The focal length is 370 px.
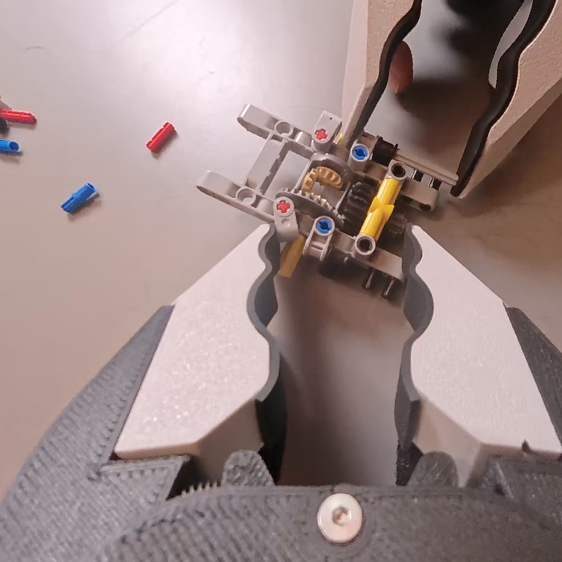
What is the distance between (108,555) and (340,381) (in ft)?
0.324

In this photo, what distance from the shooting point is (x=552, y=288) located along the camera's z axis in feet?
0.426

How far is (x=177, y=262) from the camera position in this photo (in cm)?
16.8

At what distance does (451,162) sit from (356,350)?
9.2cm

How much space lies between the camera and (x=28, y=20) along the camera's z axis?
225 mm

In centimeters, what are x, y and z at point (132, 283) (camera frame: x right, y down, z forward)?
(-6.0, 0.0, 17.0)

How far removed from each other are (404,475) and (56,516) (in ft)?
0.345

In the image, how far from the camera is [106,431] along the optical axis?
2.82 inches

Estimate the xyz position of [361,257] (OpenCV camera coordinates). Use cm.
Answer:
(3.0, -0.9, 13.2)

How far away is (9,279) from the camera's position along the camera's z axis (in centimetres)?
18.3

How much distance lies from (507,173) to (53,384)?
0.205 metres

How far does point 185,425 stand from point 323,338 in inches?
3.26

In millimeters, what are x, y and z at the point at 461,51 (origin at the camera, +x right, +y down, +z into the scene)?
(89, -113, 164)

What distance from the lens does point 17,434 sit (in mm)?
163

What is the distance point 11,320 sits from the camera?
0.581ft

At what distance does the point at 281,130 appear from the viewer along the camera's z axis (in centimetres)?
15.0

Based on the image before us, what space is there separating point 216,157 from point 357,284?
0.089m

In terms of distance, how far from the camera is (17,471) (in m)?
0.159
